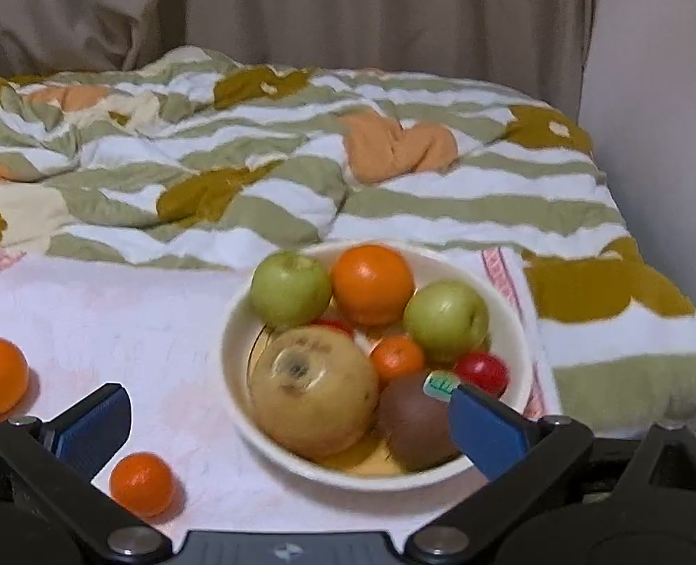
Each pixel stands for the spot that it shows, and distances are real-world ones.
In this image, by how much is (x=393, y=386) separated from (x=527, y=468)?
0.209 metres

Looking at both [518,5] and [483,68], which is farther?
[483,68]

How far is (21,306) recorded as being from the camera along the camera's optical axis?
1.224 ft

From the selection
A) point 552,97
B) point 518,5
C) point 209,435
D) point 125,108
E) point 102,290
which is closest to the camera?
point 209,435

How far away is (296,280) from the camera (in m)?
0.328

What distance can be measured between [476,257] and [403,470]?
221 millimetres

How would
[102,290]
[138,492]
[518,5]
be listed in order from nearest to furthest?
[138,492] < [102,290] < [518,5]

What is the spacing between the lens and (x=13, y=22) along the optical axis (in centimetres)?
111.1

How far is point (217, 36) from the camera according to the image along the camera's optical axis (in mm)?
1302

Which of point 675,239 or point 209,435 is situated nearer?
point 209,435

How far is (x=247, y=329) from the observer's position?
13.55 inches

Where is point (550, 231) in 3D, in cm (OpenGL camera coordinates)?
(31.3, 7.6, -75.9)

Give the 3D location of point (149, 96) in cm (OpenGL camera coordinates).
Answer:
(-43.3, 41.4, -104.5)

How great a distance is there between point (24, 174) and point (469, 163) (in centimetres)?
84.7

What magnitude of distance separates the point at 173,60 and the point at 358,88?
1.643ft

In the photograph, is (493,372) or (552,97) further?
(552,97)

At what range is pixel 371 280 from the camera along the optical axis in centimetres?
34.0

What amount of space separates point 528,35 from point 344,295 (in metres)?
1.261

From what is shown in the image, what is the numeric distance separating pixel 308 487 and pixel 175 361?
0.131m

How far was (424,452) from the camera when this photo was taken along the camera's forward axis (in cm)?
27.0

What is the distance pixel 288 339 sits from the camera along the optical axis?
278mm

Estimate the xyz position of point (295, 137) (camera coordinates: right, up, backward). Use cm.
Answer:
(-9.3, 26.6, -92.6)

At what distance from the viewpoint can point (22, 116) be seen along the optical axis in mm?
917
